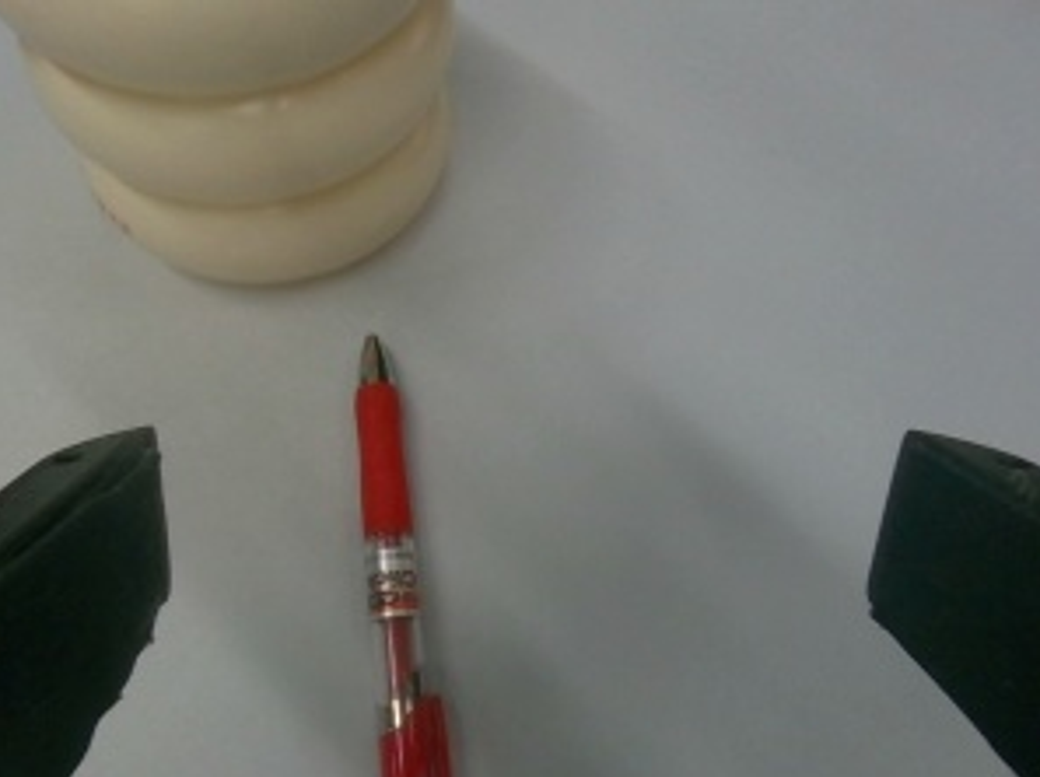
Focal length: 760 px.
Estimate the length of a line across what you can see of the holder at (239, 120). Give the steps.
Actual size ≈ 9.1 cm
Edges: (71, 143), (446, 143)
Size in pixels = 446 − 71 = 375 px
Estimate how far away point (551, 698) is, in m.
0.17
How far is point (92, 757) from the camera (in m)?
0.16
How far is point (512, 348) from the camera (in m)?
0.21
